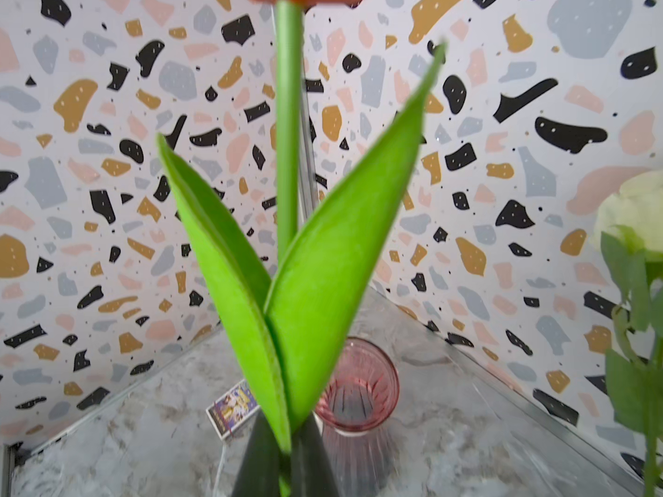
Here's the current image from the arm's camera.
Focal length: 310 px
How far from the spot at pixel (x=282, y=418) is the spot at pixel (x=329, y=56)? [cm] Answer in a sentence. Measured in 3D, the distance from the spot at pixel (x=329, y=56) to the spot at pixel (x=282, y=418) is 56.5 cm.
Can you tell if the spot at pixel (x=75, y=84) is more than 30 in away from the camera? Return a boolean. false
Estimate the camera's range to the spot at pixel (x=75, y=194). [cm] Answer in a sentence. The camera sees the spot at pixel (x=75, y=194) at a depth of 43.6 cm.
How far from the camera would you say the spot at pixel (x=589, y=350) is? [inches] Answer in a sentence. From where the picture was taken, the spot at pixel (x=589, y=350) is about 17.9 in away.
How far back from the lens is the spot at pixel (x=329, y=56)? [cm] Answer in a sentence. Measured from the camera, the spot at pixel (x=329, y=56) is 52.8 cm away.
